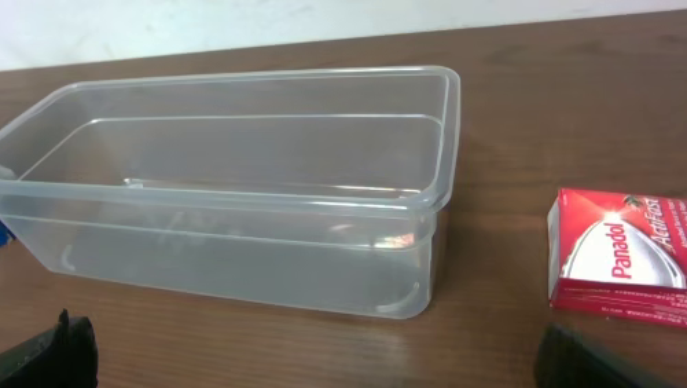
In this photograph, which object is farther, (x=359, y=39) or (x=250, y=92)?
(x=359, y=39)

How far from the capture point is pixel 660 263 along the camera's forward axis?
0.23 metres

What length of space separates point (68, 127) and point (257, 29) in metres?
0.33

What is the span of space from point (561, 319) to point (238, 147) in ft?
0.79

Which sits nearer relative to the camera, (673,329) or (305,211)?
(305,211)

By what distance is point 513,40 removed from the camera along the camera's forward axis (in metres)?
0.50

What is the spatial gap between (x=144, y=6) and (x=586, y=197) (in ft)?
1.96

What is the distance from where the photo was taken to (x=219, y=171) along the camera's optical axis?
356mm

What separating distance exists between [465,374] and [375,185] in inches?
5.89

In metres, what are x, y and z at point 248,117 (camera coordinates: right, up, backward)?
(-0.069, 0.055, -0.315)

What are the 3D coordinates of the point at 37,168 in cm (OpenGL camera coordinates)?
(-22.7, 1.9, -31.5)

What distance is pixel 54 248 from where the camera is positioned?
29.0 cm

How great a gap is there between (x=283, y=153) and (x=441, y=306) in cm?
15.6

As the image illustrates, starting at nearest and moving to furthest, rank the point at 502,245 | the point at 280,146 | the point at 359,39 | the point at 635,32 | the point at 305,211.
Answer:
the point at 305,211 < the point at 502,245 < the point at 280,146 < the point at 635,32 < the point at 359,39

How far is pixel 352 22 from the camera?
56.8 cm

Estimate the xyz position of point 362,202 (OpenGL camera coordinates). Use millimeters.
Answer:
(7, -4, -189)

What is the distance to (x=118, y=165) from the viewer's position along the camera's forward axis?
0.37 metres

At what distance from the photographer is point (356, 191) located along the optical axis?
342mm

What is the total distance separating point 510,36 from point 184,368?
470 mm

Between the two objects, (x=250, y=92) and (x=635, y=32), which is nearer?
(x=250, y=92)

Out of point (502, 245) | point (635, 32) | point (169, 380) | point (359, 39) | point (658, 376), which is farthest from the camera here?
point (359, 39)

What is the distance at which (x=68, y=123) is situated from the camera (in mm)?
336

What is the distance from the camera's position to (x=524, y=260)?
0.914 feet
